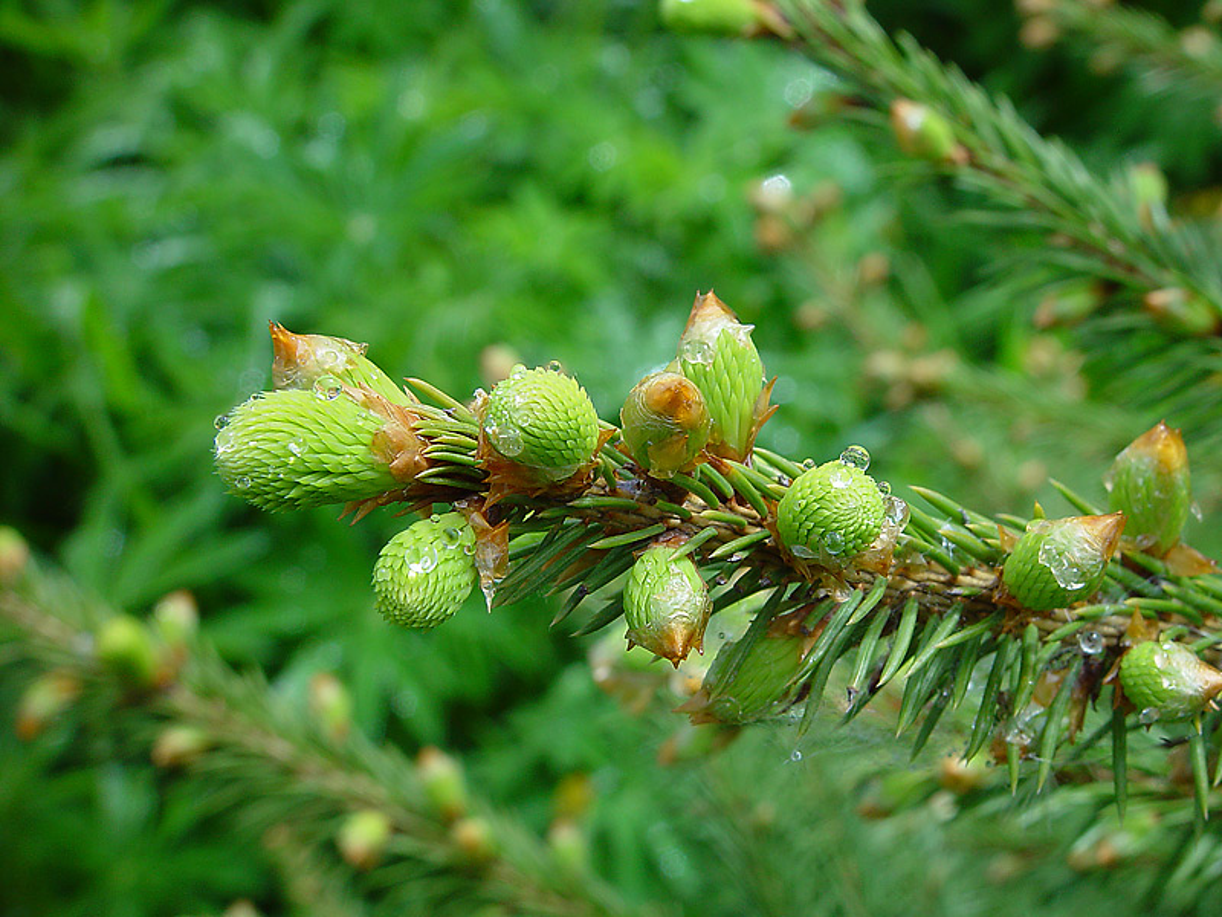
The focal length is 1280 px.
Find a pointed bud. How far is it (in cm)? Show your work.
Pixel: (315, 448)
Opposite edges: (216, 451), (419, 445)
Span in pixels = sqrt((419 - 216)^2 + (451 - 445)^2) = 203 px
Physical span ≈ 2.1 cm
Distance from the camera = focal length * physical span / span in pixels = 1280 * 2.1 / 203 = 13.2 cm
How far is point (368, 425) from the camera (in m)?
0.133
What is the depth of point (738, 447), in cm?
14.6
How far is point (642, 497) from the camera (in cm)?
14.2
